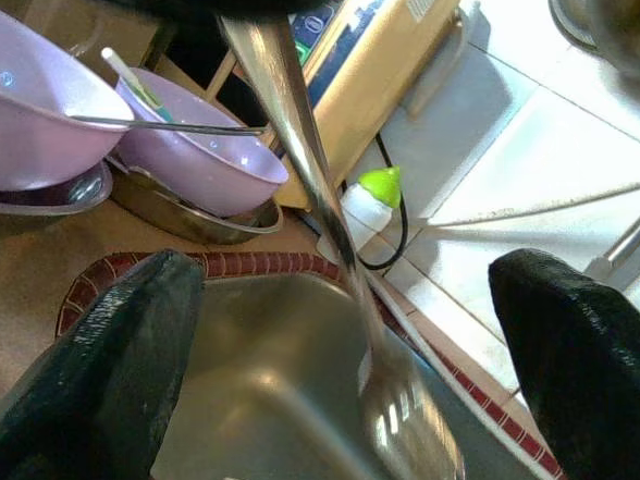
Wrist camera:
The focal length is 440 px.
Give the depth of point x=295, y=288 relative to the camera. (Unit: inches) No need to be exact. 16
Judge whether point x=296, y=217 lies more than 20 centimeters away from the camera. yes
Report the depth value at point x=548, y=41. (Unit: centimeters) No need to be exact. 46
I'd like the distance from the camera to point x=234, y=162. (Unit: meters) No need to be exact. 0.37
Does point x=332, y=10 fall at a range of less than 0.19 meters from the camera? no
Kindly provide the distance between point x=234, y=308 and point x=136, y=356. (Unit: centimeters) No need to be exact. 30
